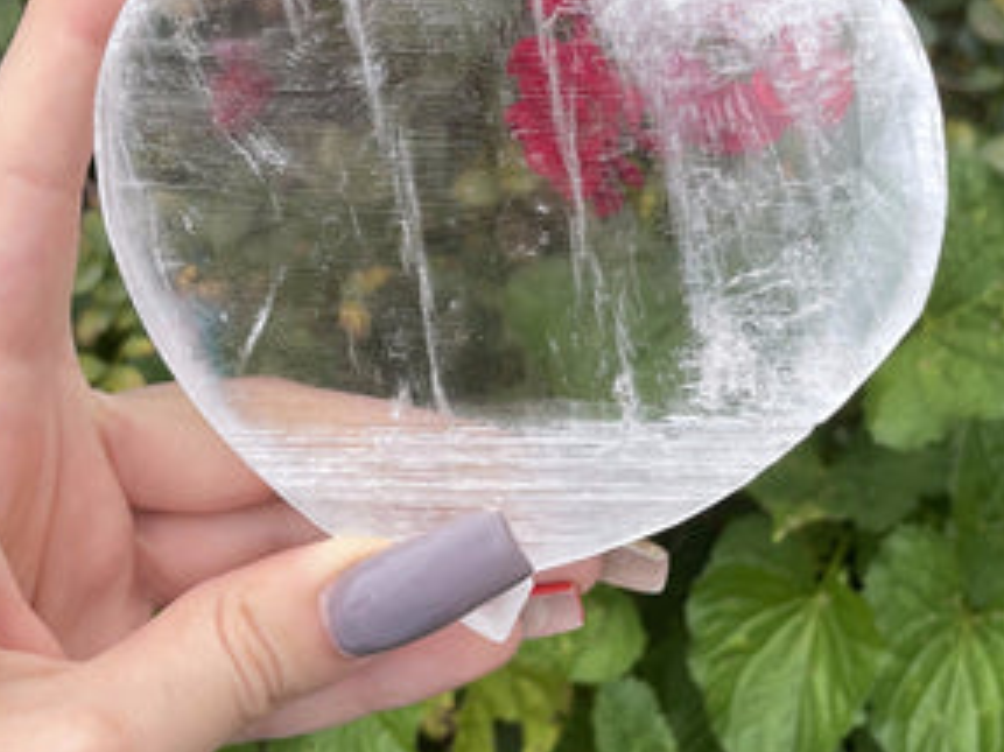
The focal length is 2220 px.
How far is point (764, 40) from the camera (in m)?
0.31
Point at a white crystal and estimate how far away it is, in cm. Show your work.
Pixel: (519, 201)
Opposite edges: (106, 194), (939, 215)
Apparent size = √((939 - 106)² + (215 - 194)²) = 833 px
Physical size ≈ 12.0 cm
Distance = focal length · physical size / apparent size = 2220 · 12.0 / 833 = 32.0 cm
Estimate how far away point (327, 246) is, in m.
0.32
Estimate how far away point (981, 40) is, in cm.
52.7
